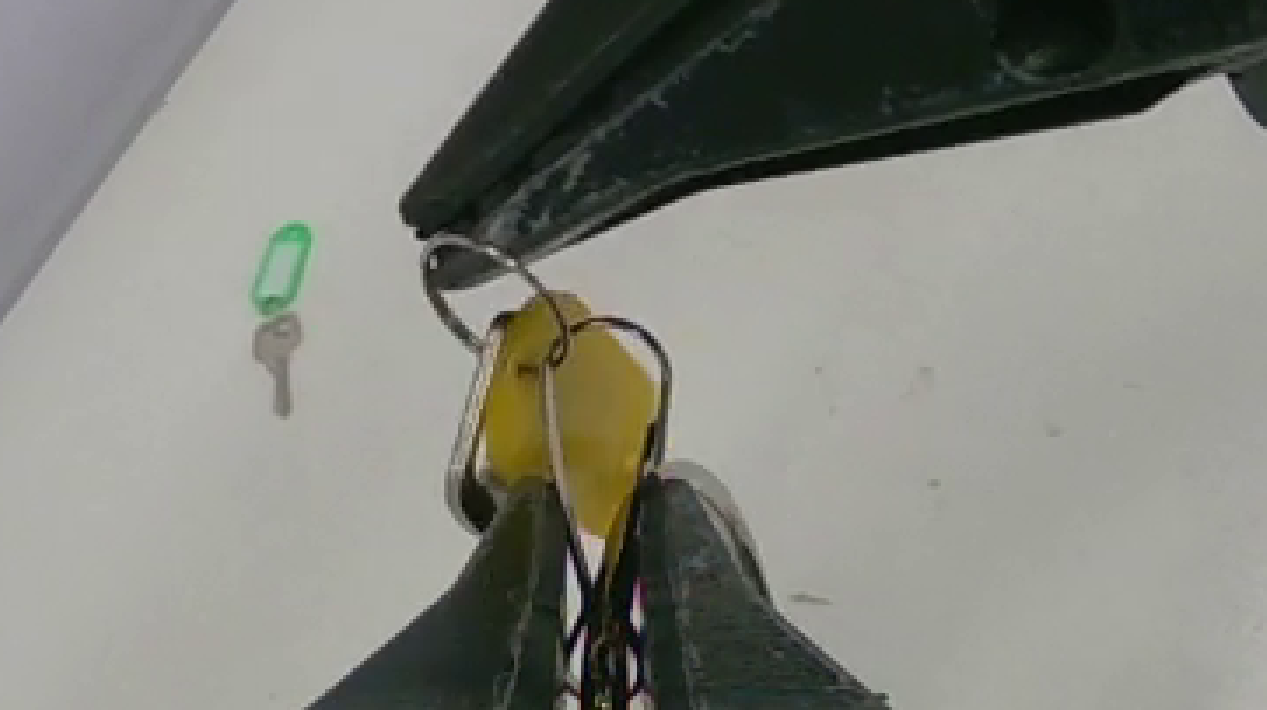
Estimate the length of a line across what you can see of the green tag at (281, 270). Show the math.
Actual span: about 4.8 cm
Edge pixels: (266, 317), (297, 224)
Span in the image = sqrt((297 - 266)^2 + (317 - 224)^2) = 98 px
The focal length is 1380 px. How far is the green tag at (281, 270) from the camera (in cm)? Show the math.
Distance = focal length * actual span / span in the image = 1380 * 4.8 / 98 = 67.6 cm
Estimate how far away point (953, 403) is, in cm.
47.4
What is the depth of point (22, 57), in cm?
70.7
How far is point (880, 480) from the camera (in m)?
0.472
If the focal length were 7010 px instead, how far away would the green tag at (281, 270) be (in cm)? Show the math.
Distance = focal length * actual span / span in the image = 7010 * 4.8 / 98 = 343.3 cm
